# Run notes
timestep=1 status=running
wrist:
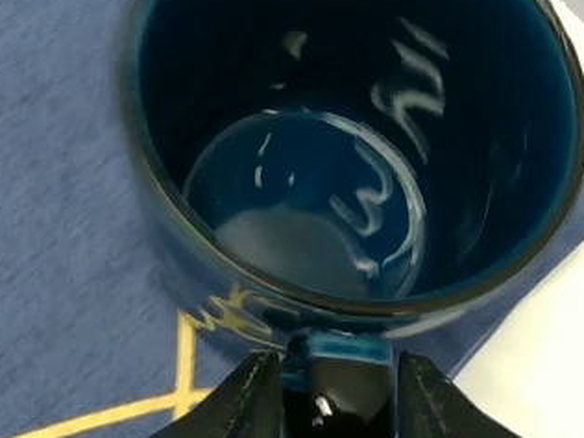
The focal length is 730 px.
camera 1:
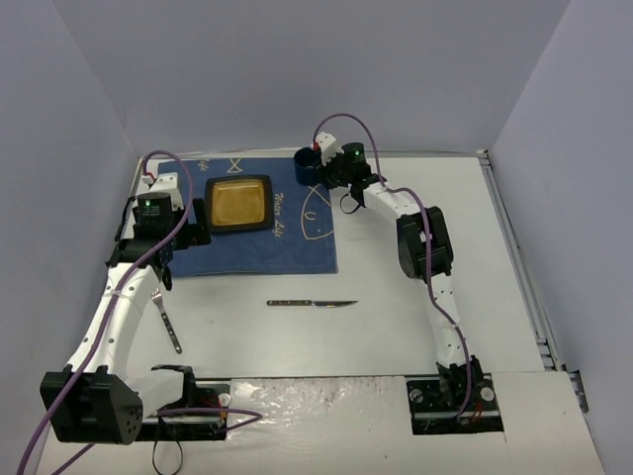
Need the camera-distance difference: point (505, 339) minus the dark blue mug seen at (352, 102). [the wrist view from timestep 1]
Depth difference is 2.8 cm.
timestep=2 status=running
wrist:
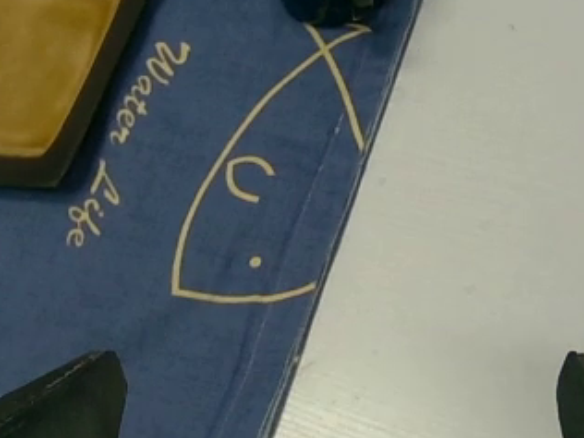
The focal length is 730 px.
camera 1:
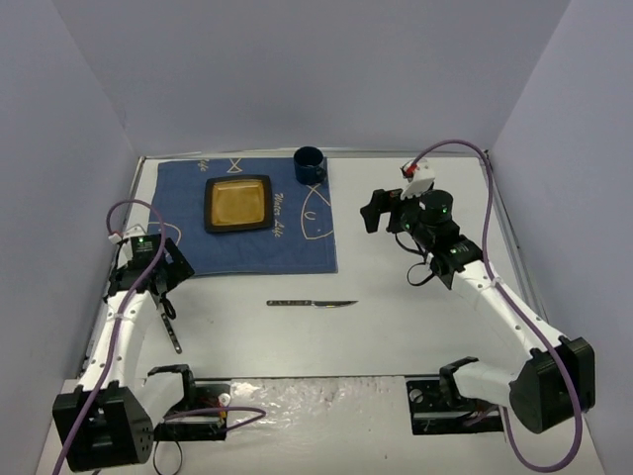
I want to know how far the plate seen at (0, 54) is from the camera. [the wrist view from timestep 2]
54.1 cm.
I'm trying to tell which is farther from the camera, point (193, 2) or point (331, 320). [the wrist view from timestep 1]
Point (193, 2) is more distant.
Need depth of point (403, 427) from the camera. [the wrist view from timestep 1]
Close to 11.3 cm.
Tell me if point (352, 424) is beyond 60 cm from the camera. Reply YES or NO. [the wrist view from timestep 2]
NO
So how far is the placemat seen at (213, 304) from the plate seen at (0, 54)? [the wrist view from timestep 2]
Close to 26.7 cm.
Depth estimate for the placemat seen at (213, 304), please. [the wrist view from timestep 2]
I'd estimate 40.9 cm.
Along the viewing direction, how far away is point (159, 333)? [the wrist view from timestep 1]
I'd say 19.0 cm.
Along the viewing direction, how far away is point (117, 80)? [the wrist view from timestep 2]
Its depth is about 49.7 cm.
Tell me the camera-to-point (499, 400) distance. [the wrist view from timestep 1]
Maybe 19.9 cm.
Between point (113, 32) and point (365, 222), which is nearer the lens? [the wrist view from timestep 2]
That would be point (365, 222).
